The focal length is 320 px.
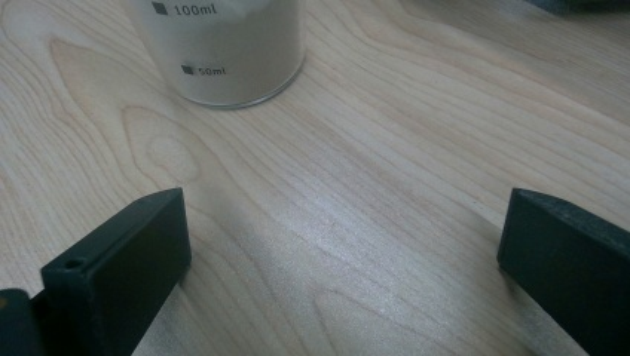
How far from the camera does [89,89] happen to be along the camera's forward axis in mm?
123

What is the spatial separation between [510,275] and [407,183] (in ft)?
0.123

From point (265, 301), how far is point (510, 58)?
128mm

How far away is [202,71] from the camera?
0.102 meters

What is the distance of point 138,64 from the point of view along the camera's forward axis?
129 mm

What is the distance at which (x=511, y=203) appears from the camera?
0.254 feet

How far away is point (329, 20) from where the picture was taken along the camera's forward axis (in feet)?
0.453

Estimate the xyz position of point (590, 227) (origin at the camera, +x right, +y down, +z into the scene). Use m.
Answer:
(0.054, 0.009, 0.062)

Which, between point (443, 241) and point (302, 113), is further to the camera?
point (302, 113)

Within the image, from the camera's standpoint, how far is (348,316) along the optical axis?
8.6 cm

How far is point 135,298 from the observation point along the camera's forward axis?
62 mm

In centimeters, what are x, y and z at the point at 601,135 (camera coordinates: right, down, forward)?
(9.8, -1.5, 11.0)

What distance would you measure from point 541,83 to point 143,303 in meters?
0.146

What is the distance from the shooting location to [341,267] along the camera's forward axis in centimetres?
9.2

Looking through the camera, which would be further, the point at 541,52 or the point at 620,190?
the point at 541,52

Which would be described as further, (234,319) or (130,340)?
(234,319)

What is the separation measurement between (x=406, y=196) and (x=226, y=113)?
0.069 metres
